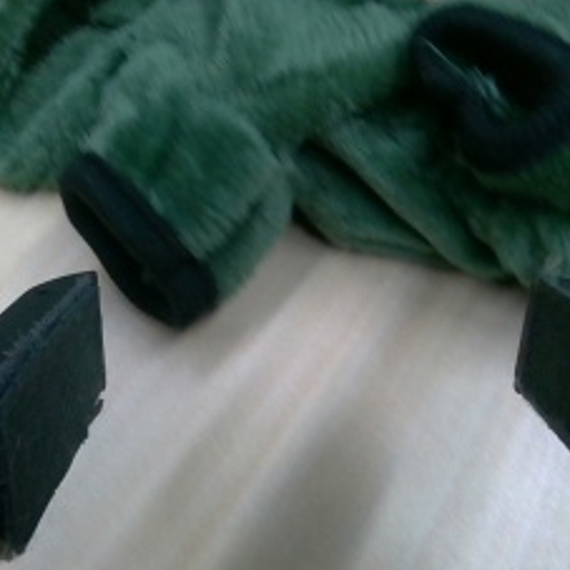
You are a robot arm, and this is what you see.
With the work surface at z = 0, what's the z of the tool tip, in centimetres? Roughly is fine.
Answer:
4 centimeters
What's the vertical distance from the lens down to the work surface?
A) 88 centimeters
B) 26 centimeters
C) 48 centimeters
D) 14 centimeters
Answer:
D) 14 centimeters
